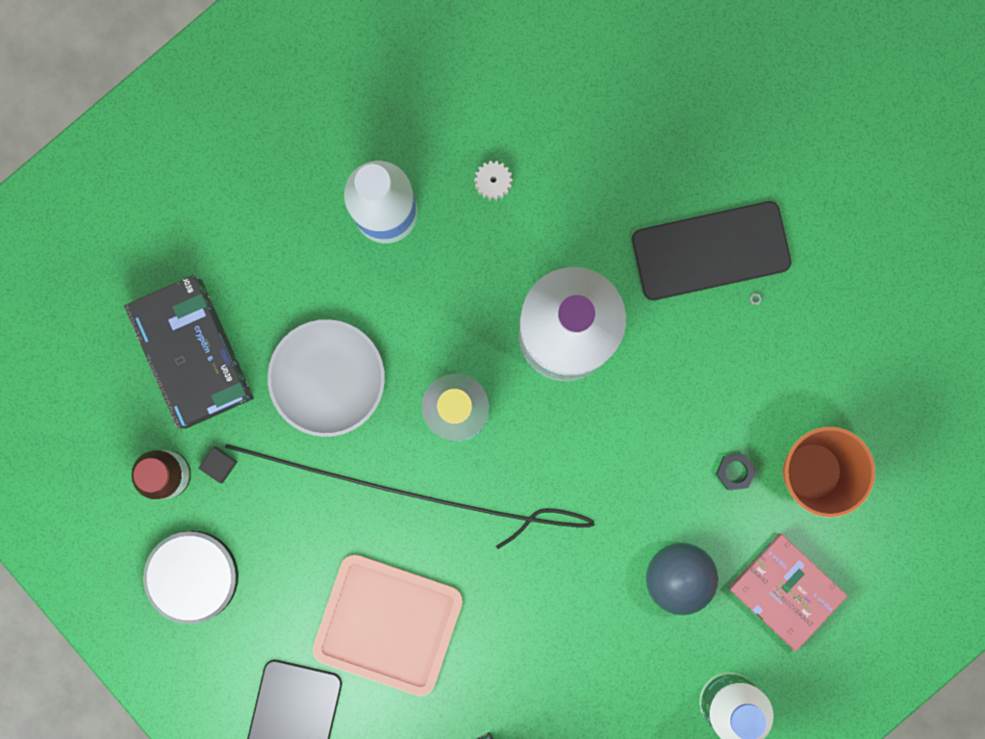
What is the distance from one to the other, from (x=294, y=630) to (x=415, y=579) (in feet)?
0.404

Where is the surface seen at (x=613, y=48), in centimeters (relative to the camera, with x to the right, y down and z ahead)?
(11.4, -30.3, 215.2)

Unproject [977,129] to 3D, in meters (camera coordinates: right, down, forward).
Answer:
(0.458, -0.226, 2.148)

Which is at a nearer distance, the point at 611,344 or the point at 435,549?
the point at 611,344

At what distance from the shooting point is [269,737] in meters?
2.120

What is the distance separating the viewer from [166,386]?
2078 mm

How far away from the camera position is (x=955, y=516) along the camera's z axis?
2134 millimetres

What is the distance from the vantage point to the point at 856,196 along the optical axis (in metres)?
2.146

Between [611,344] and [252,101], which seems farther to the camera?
[252,101]

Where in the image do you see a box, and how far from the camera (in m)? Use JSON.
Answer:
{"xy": [189, 352], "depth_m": 2.079}

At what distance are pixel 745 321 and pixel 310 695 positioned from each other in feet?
1.761

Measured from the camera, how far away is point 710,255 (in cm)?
213.6

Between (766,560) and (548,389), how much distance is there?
0.257m

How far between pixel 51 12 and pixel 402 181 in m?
1.226

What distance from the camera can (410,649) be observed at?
6.981ft

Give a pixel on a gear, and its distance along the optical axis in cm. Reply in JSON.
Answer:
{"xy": [491, 174], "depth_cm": 212.8}

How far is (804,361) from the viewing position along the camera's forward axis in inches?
84.27

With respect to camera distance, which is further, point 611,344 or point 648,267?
point 648,267

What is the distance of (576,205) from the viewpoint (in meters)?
2.147
